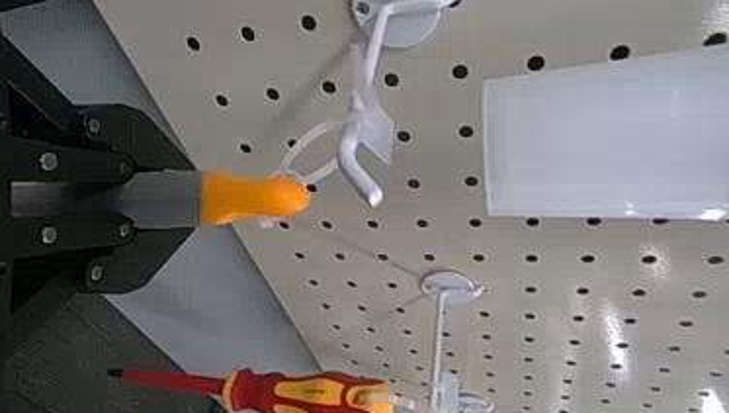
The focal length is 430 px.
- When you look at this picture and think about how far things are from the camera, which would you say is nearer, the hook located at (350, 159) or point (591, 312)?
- The hook located at (350, 159).
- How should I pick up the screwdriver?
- Grip it by its handle
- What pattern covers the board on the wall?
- Rows of small dark holes
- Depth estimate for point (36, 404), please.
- Around 16.4 inches.
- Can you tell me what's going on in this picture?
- A black gripper is holding a tool with an orange end near a white hook on a pegboard, with a red and yellow screwdriver hanging nearby.
